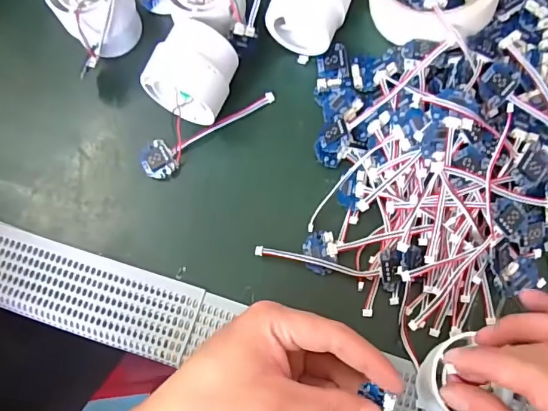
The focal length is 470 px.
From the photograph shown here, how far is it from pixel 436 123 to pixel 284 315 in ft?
0.517

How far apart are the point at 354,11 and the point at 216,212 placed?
18.8cm

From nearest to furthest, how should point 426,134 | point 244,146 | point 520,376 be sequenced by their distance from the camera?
point 520,376
point 426,134
point 244,146

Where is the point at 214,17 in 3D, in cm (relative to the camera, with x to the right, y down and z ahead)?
(-3.8, -12.5, 34.7)

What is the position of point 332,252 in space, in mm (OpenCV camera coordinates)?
(41, 34, 317)

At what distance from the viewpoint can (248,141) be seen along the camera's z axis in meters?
0.366

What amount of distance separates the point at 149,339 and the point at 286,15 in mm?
252

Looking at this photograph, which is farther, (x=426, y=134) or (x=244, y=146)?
(x=244, y=146)

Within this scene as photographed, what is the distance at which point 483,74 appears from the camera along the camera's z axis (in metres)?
0.323

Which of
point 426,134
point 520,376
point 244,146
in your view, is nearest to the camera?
point 520,376

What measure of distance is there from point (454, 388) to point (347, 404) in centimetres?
5.4

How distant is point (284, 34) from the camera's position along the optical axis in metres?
0.373

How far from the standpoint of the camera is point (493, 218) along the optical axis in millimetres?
297

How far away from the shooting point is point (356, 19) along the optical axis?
386mm

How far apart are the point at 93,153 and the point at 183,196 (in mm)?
77

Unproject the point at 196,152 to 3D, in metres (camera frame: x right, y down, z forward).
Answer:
(-0.055, -0.037, 0.362)

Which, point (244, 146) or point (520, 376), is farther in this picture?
point (244, 146)

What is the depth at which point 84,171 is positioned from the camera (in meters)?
0.369

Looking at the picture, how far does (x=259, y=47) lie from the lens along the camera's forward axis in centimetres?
37.2

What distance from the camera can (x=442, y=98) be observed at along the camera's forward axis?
0.984 ft

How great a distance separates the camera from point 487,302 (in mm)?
300

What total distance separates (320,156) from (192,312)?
14.3cm

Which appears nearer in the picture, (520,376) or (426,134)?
(520,376)
